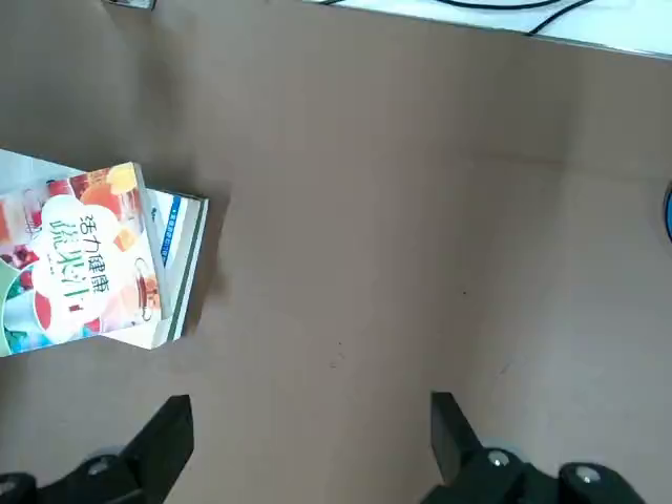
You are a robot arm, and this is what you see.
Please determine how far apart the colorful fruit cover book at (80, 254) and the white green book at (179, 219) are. 11 centimetres
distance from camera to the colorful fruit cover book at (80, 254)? 43 centimetres
